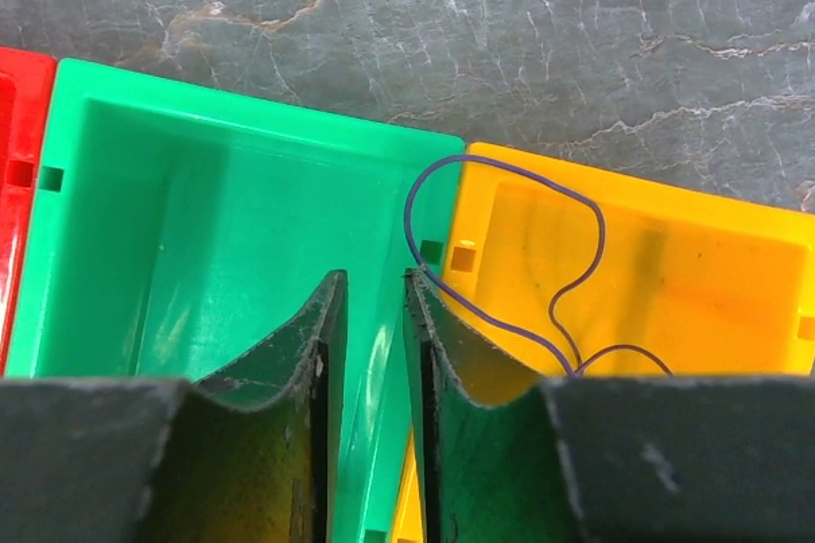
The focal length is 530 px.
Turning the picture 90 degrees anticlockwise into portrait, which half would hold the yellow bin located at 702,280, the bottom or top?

top

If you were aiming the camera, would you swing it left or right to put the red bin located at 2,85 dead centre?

left

